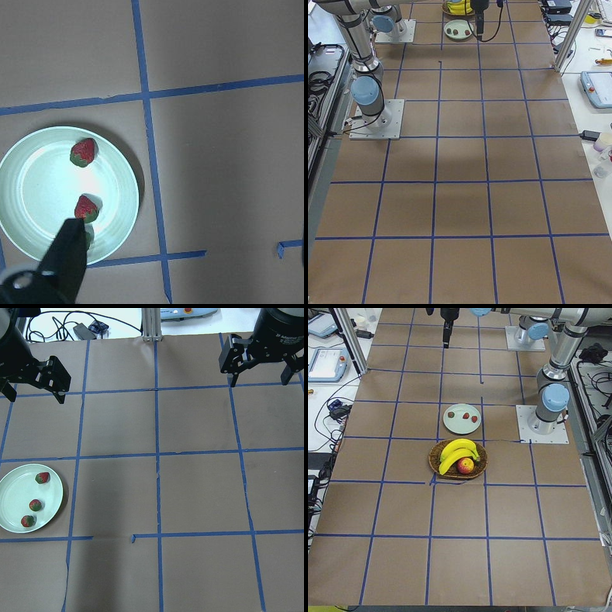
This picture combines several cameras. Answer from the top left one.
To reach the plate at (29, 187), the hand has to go left.
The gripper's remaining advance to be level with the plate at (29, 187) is 327mm.
